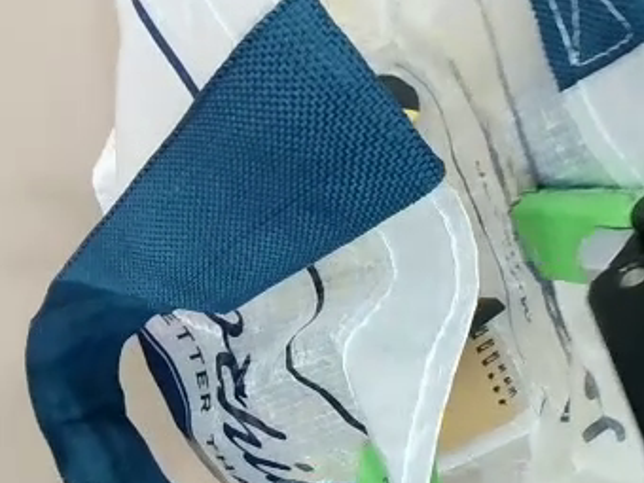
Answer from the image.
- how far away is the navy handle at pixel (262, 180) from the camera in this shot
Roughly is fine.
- Maybe 12 centimetres.
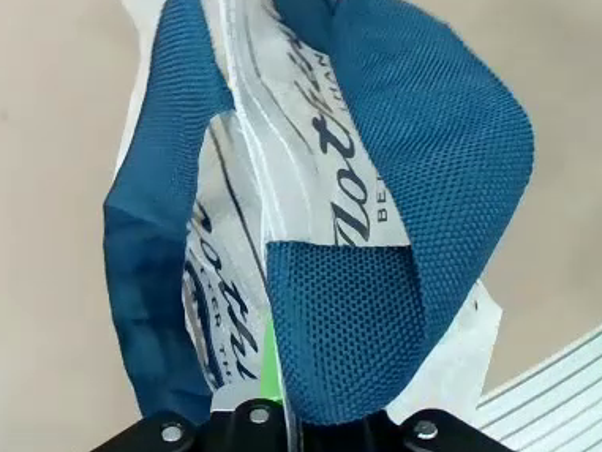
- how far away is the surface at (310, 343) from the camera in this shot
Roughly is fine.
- Maybe 11 centimetres.
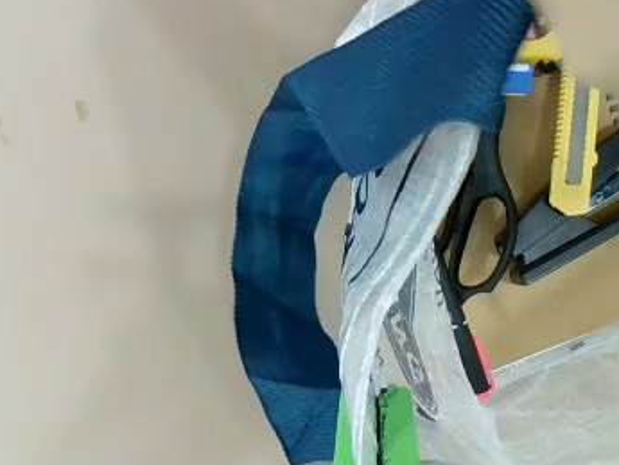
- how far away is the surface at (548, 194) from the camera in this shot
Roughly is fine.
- Maybe 34 centimetres.
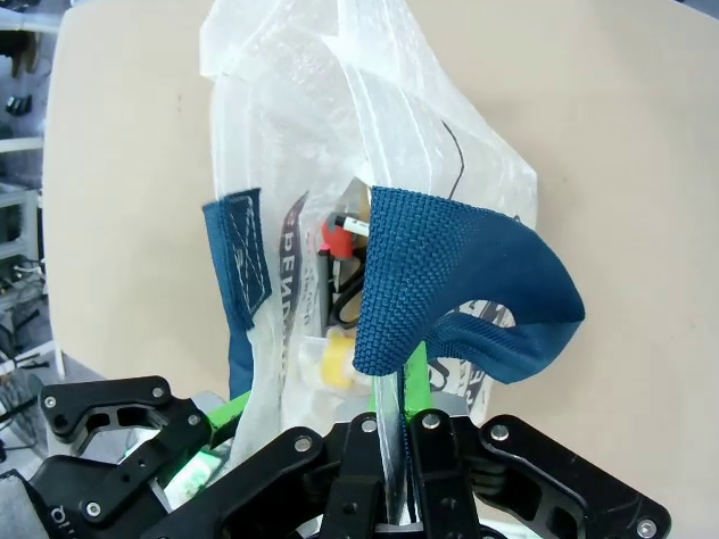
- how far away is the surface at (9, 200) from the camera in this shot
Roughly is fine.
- Maybe 167 centimetres.
